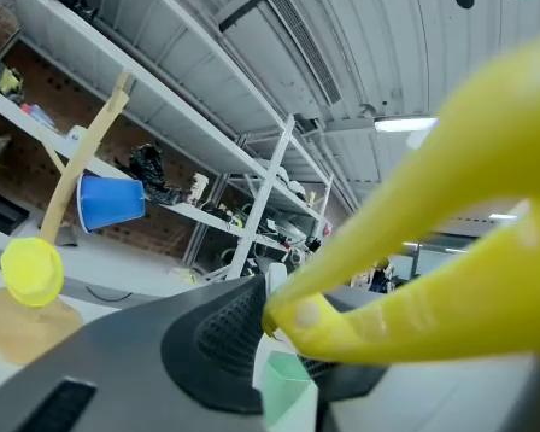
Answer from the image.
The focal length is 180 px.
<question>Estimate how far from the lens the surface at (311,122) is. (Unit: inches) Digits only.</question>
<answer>84.2</answer>
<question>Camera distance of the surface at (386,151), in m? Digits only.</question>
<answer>2.561</answer>
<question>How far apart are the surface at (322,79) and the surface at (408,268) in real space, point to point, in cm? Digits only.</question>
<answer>529.9</answer>
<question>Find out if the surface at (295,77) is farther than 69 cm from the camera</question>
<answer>Yes</answer>
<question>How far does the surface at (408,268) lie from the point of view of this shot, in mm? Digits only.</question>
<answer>4395</answer>
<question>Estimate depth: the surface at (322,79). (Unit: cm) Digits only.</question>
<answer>145.0</answer>
